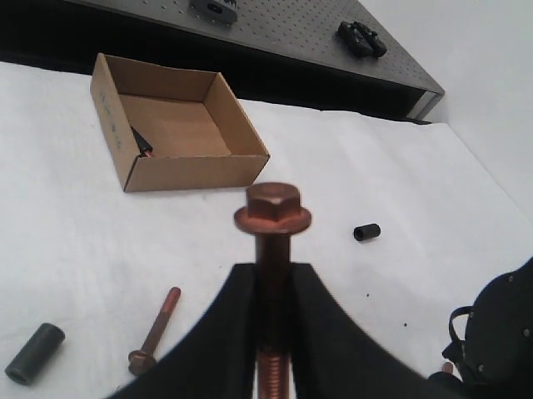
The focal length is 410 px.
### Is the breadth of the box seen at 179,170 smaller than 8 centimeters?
nope

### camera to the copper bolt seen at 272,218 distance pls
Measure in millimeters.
99 millimeters

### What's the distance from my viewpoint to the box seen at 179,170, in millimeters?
399 millimeters

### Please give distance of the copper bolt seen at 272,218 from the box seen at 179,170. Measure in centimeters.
31.3 centimeters

